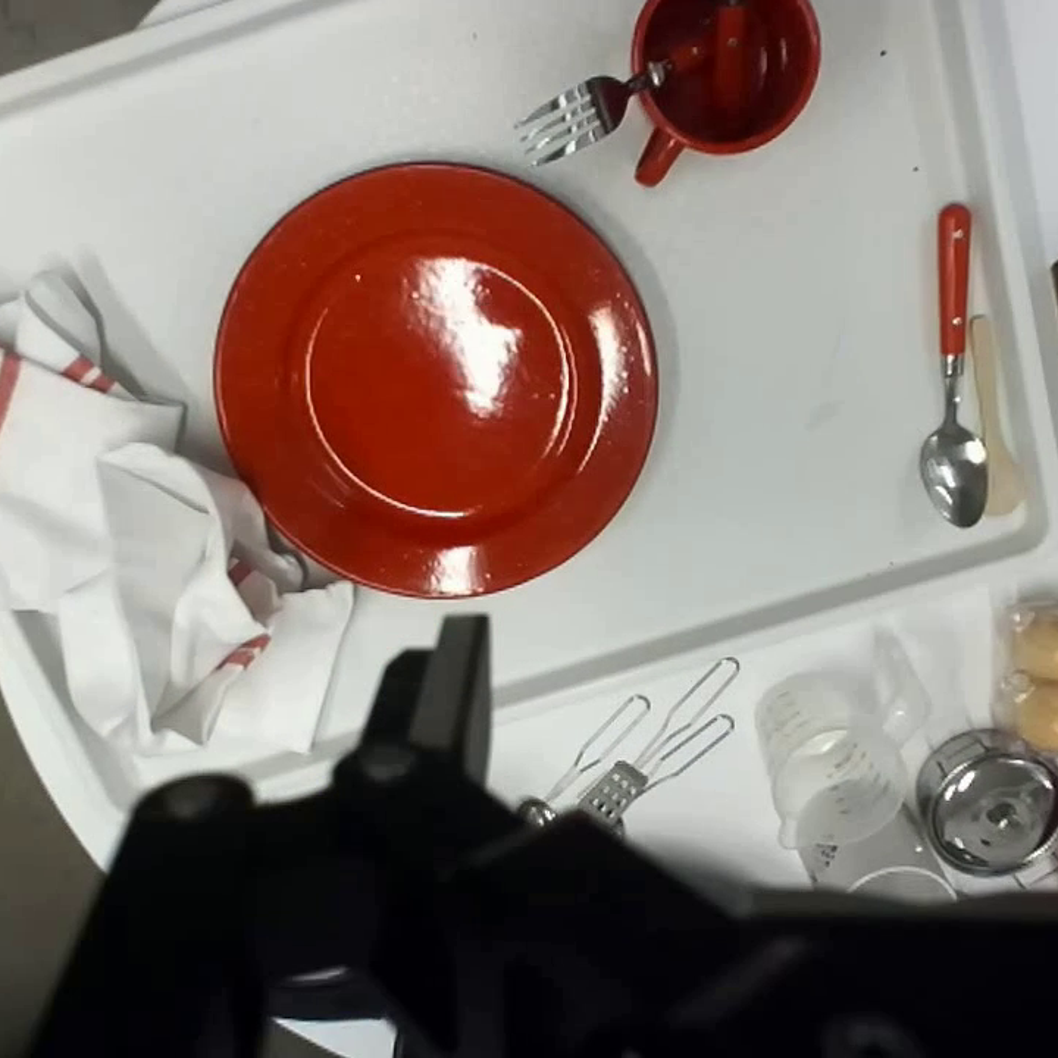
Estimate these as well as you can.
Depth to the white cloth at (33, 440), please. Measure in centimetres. ~60.6 centimetres.
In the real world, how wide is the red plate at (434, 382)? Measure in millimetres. ~254 millimetres.
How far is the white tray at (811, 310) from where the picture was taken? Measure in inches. ~25.0 inches.
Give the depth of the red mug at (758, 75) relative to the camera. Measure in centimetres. ~55.4 centimetres.
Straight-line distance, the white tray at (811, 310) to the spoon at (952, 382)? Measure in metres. ~0.097 metres.
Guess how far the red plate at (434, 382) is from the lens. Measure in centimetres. ~63.9 centimetres.
